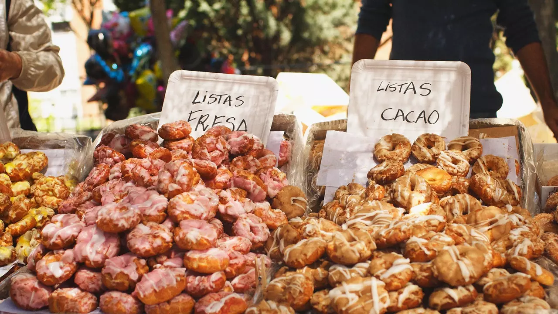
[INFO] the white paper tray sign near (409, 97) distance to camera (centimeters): 116.2
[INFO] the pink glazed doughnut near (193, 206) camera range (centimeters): 92.4
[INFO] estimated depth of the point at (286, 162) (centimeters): 115.8
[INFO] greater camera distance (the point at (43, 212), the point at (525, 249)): point at (43, 212)
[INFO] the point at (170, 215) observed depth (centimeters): 92.2
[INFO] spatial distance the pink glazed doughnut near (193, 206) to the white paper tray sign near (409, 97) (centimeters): 43.7
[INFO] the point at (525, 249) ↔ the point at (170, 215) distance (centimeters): 45.5
